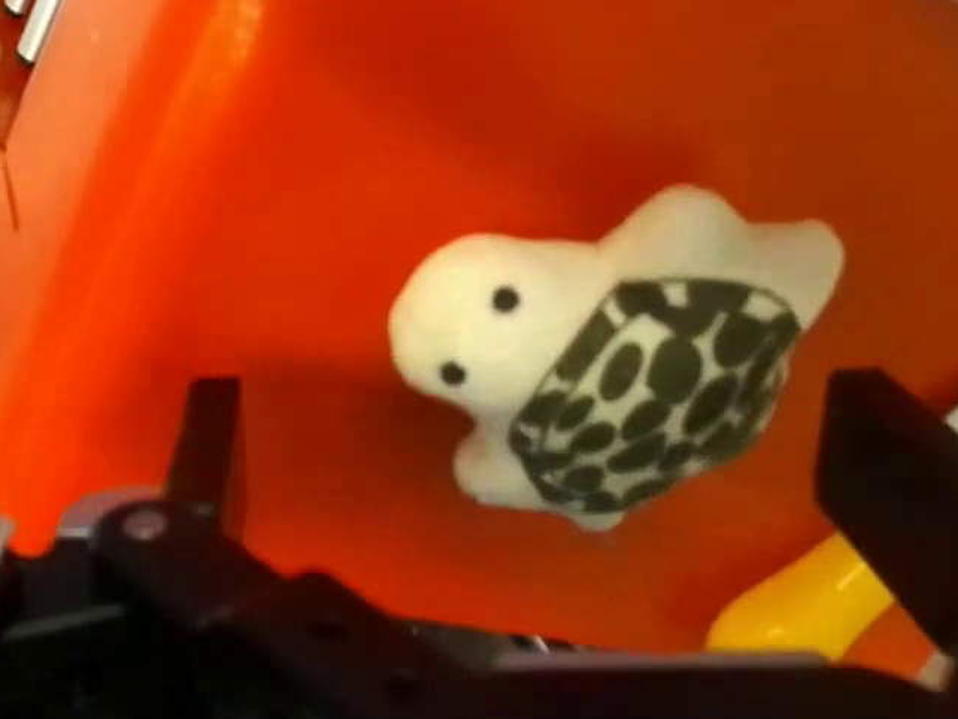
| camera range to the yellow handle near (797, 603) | 23.3 centimeters |
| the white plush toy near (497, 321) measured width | 6.6 centimeters |
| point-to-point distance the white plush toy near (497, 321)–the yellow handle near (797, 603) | 11.3 centimeters |
